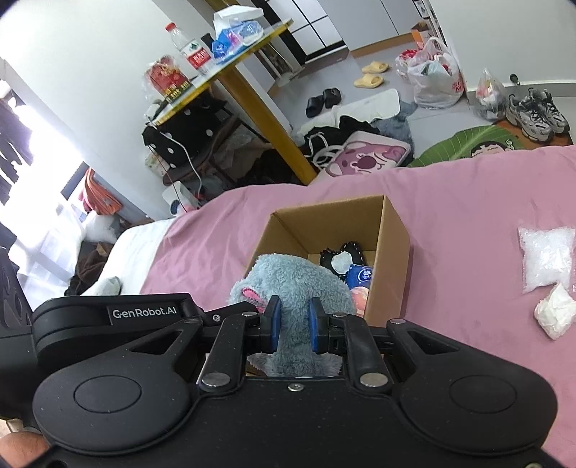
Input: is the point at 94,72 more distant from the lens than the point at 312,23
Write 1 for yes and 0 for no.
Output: 0
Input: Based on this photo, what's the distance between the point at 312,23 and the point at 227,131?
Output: 6.5ft.
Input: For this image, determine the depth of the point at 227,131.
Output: 4.1ft.
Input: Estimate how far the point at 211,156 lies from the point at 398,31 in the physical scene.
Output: 6.2ft.
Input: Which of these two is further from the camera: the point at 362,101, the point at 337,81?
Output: The point at 337,81.
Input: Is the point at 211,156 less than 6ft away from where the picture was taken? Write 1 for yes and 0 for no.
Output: 1
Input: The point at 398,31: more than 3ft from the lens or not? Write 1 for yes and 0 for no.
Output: 1
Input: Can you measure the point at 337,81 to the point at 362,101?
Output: 1.9ft.
